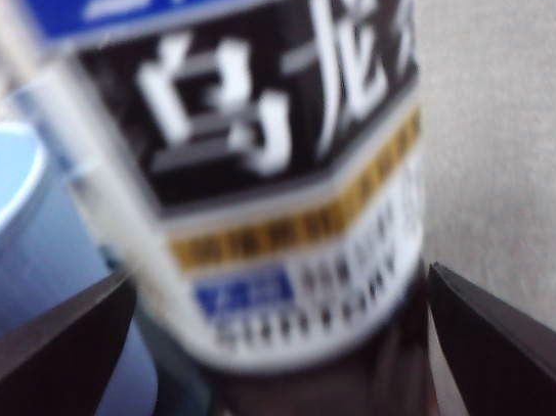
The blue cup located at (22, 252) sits 2.6 inches from the gripper's fingertips.
